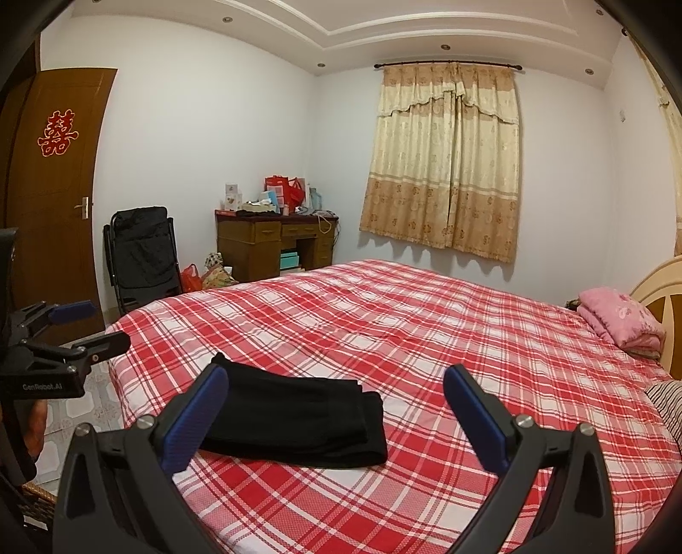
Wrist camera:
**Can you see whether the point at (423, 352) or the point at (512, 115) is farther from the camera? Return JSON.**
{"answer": "point at (512, 115)"}

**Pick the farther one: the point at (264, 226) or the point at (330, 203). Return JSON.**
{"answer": "point at (330, 203)"}

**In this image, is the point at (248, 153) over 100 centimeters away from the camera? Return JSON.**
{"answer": true}

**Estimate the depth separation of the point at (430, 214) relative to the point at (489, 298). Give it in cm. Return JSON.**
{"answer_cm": 104}

